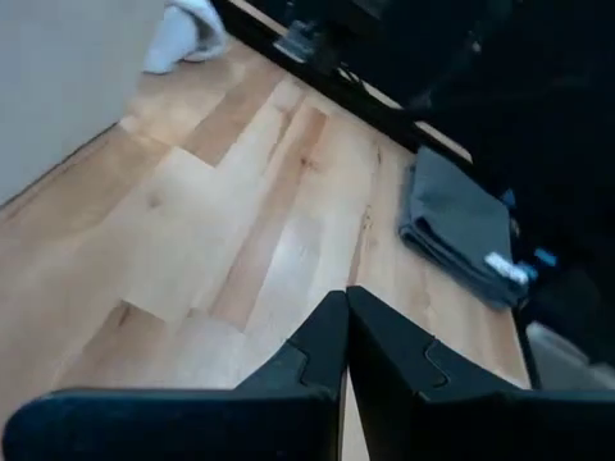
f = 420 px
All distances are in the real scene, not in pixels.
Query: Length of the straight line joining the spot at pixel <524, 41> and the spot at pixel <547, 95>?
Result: About 9.2cm.
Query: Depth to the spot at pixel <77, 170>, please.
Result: About 33.1cm.
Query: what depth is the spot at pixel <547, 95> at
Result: About 64.4cm.
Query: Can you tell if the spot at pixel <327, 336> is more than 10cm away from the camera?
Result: No.
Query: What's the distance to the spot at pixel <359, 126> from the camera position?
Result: About 66.1cm.
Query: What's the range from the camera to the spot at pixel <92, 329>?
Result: About 25.6cm.
